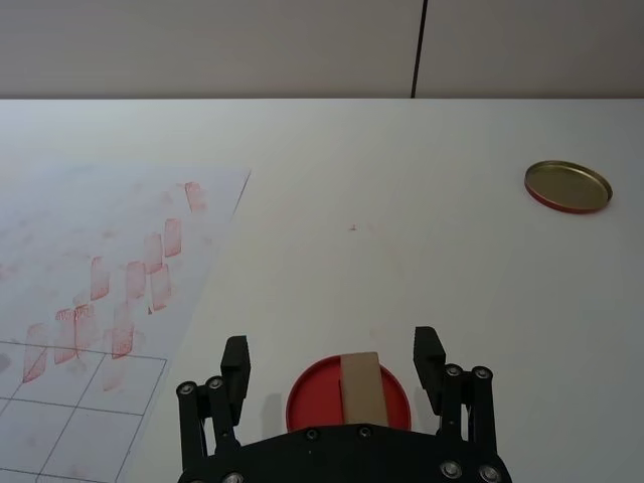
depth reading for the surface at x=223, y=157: 36.7 cm
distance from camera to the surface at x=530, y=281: 27.1 cm
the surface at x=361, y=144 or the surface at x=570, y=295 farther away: the surface at x=361, y=144
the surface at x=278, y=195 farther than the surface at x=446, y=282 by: 5.7 cm
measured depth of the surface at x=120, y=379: 23.7 cm
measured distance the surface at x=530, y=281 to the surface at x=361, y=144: 18.8 cm
